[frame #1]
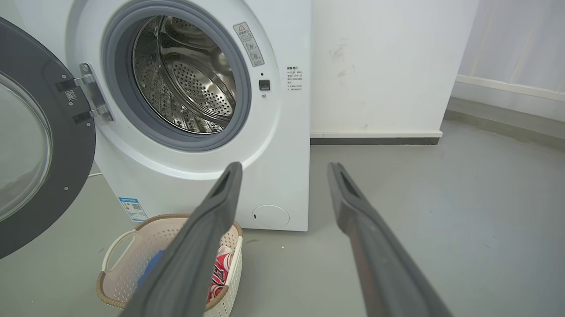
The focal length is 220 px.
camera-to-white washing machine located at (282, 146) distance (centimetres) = 51.6
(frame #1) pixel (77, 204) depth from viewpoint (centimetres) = 88.8
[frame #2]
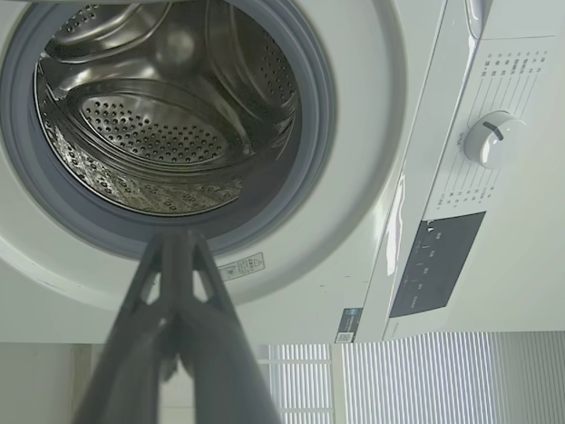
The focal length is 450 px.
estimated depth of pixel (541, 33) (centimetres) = 45.6
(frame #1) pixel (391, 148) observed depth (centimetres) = 110.4
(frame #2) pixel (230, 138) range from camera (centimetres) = 88.1
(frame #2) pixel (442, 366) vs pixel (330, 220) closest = pixel (330, 220)
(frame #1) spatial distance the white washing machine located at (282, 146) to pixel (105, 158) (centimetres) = 50.1
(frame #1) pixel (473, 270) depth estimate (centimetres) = 56.8
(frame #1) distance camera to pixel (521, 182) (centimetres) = 82.4
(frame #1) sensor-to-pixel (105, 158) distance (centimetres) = 60.0
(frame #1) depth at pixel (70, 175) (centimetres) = 47.5
